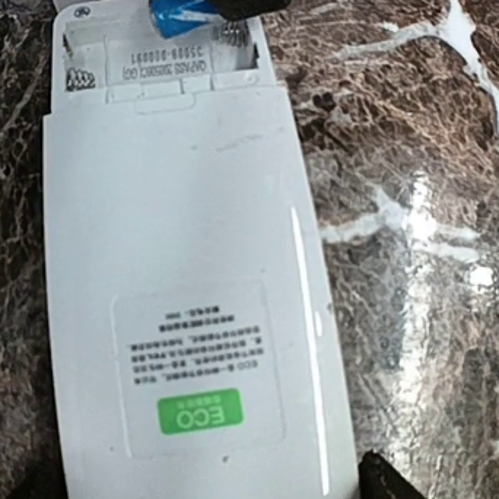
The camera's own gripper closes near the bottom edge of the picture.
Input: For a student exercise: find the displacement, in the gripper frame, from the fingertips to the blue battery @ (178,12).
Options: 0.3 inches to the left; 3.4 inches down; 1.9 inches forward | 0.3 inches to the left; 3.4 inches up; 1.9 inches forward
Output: 0.3 inches to the left; 3.4 inches up; 1.9 inches forward
